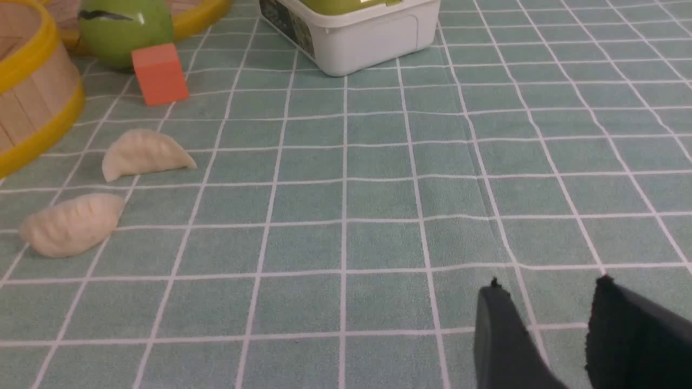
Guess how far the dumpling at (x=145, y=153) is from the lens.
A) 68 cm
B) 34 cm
B
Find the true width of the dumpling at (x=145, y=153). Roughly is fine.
3 cm
